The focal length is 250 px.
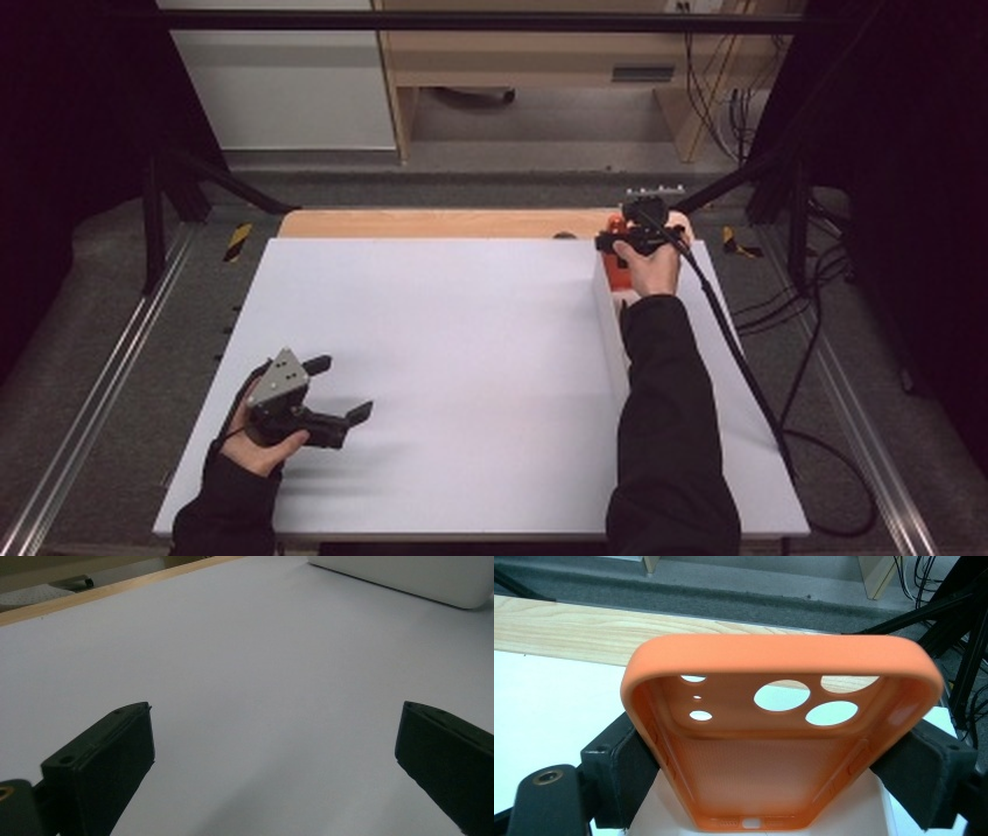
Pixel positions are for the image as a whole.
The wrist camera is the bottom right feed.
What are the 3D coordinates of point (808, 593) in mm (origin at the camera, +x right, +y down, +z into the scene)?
(356, -528, 1311)

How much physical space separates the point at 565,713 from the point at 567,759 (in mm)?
43

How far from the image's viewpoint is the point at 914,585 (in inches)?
51.48

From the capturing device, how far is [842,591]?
52.37 inches

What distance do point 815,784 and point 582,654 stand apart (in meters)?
0.270

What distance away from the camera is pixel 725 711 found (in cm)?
7.4

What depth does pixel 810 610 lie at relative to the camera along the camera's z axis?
4.119ft

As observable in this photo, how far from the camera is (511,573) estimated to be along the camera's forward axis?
1295 millimetres

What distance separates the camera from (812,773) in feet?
0.339

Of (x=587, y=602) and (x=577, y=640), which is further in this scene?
(x=587, y=602)

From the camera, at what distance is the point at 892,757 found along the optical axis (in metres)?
0.080

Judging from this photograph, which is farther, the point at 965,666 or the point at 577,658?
the point at 965,666

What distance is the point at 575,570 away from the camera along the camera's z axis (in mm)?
1320

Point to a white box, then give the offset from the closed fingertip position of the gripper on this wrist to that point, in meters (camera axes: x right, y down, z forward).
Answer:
(857, 813), offset (0.072, 0.075, 0.061)

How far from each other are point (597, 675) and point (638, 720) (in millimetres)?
201

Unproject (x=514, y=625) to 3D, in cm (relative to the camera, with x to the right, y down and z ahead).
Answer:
(-25.8, -8.0, 28.7)

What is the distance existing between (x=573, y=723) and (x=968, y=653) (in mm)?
1186

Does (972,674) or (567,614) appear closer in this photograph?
(567,614)

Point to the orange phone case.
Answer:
(779, 731)
